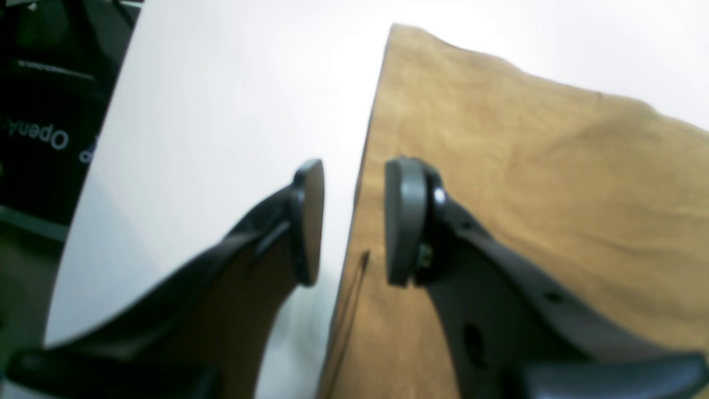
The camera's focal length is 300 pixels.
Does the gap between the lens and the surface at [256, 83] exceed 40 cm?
Nope.

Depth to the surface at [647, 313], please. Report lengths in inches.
8.0

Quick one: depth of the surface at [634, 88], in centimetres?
22.1

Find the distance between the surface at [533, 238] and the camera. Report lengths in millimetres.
209

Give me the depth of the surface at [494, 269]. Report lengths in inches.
2.7

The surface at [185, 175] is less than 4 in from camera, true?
Nope.

